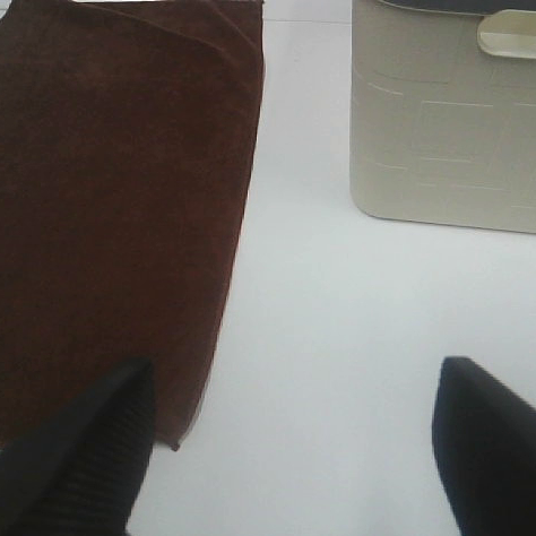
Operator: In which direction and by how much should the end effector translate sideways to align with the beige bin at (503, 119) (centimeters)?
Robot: Something like 14.1 cm to the right.
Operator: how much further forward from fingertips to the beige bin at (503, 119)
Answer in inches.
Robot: 10.6 in more.
